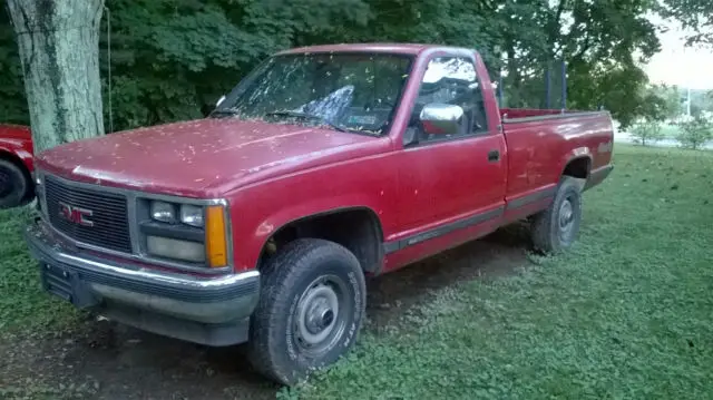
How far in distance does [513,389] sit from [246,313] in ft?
5.05

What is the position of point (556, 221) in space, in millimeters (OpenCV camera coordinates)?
(1936, 205, 6289)

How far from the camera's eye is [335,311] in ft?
12.8

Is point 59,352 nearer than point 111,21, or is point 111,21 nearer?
point 59,352

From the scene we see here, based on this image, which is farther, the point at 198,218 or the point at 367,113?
the point at 367,113

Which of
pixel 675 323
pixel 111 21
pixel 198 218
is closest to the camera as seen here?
pixel 198 218

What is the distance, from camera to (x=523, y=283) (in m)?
5.48

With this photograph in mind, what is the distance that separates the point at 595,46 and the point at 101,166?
16733 mm

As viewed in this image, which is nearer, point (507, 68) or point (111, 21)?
point (111, 21)

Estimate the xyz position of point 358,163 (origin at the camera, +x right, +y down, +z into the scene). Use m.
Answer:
(0.01, -0.22, 3.80)

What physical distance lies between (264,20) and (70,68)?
12.1 feet

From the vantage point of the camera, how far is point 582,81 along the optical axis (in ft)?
60.7

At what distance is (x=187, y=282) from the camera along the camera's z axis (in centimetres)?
308

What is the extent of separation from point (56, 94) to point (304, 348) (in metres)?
3.59

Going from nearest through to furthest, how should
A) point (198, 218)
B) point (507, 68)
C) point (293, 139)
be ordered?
point (198, 218) → point (293, 139) → point (507, 68)

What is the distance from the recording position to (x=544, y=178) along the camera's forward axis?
5.88 m

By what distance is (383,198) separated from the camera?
4.01m

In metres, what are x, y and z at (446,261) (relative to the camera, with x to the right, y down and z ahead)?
(0.85, 0.58, 6.15)

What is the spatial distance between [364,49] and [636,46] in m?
14.7

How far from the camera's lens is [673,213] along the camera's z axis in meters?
8.29

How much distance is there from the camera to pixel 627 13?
1720cm

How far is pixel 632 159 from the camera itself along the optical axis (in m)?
14.8

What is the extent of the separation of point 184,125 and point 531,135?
2.88 metres
